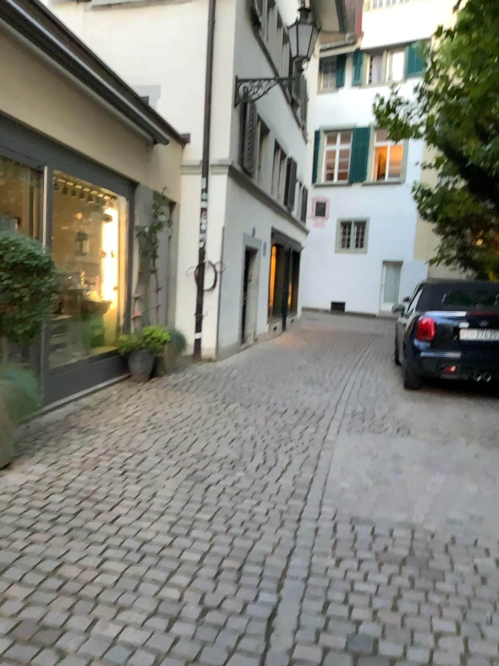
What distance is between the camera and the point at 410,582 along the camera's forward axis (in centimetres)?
240

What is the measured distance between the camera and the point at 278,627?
81.3 inches

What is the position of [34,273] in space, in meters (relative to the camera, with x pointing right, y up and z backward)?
(-1.34, 0.33, -3.47)

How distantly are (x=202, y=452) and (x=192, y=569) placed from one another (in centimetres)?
154

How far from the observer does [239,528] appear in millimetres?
2842

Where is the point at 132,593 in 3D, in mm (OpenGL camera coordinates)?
(-459, -1057, -2199)

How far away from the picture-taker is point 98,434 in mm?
4199

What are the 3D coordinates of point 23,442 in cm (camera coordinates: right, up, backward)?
(-156, -81, -386)

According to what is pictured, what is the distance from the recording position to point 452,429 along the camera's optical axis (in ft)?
15.8

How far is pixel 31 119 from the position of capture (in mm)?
4285

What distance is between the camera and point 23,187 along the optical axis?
442 centimetres

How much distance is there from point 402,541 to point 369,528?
198 mm

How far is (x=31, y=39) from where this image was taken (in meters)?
4.02

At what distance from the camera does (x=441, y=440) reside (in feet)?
14.8

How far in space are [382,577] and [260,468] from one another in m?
1.39

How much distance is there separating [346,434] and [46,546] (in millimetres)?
2717

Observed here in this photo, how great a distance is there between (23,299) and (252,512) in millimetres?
1927

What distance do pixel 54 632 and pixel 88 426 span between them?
8.26 ft
